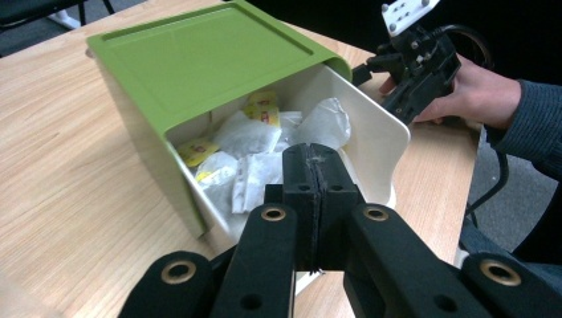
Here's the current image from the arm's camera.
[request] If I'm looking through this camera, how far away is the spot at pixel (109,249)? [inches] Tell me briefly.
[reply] Looking through the camera, the spot at pixel (109,249) is about 9.3 inches away.
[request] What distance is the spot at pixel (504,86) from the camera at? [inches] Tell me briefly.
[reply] Measured from the camera, the spot at pixel (504,86) is 11.6 inches away.
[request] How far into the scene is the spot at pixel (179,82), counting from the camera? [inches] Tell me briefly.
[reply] The estimated depth of the spot at pixel (179,82) from the camera is 7.2 inches.
